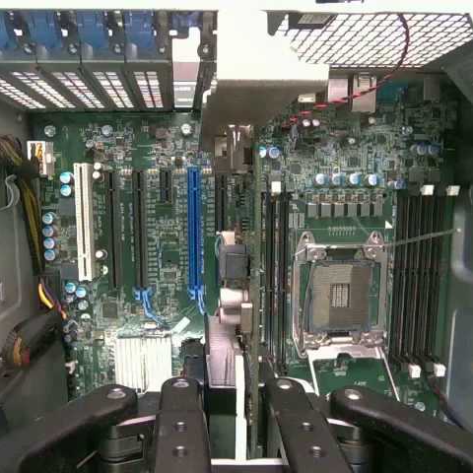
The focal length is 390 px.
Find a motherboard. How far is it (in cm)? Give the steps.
Location: (162, 238)
Edges: (42, 231), (448, 251)
Apparent size = √((448 − 42)² + (251 − 231)²) = 406 px
True size ≈ 31.8 cm
Distance = focal length × true size / apparent size = 390 × 31.8 / 406 = 30.5 cm
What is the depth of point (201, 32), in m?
0.177
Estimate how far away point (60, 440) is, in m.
0.085
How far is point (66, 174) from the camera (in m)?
0.280
